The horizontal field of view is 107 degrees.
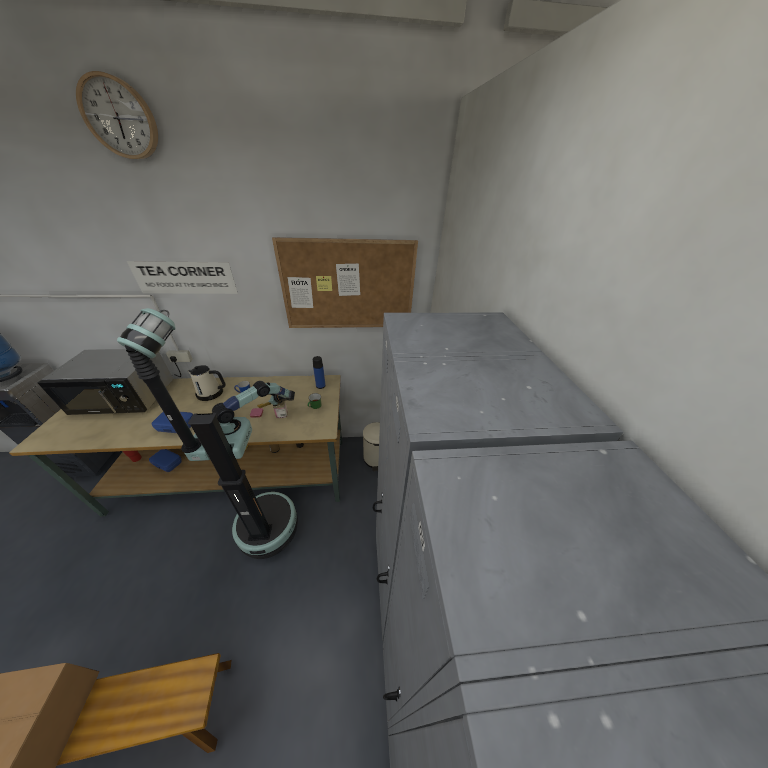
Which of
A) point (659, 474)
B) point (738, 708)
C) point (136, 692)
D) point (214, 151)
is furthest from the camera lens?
point (214, 151)

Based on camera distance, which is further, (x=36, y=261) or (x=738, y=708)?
(x=36, y=261)

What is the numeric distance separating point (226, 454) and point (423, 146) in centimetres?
190.7

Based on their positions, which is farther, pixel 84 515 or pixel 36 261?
pixel 84 515

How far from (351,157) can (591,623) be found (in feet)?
6.420

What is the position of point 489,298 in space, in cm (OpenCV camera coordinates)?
(43.7, -35.4, 115.8)

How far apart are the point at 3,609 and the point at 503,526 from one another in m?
3.052

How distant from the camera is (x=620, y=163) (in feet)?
1.886

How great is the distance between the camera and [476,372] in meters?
0.731

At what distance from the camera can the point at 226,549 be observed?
6.607 ft

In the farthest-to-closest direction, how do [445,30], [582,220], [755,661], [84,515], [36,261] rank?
[84,515], [36,261], [445,30], [582,220], [755,661]

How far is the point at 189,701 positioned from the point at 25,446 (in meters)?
1.718

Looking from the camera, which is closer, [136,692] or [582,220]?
[582,220]

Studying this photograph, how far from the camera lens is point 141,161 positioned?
1445mm

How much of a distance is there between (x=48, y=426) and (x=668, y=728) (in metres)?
2.878

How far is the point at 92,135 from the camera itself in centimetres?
137.1

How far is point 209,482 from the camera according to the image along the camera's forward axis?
7.137ft

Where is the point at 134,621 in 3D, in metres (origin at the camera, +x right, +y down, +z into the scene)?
(-1.506, 1.434, 1.686)

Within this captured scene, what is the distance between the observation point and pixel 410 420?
0.585 metres

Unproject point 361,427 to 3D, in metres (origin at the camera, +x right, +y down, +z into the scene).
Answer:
(-0.226, 0.437, 2.809)

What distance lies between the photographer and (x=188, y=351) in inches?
83.15

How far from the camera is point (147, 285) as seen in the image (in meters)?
1.812

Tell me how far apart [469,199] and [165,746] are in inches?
117.55
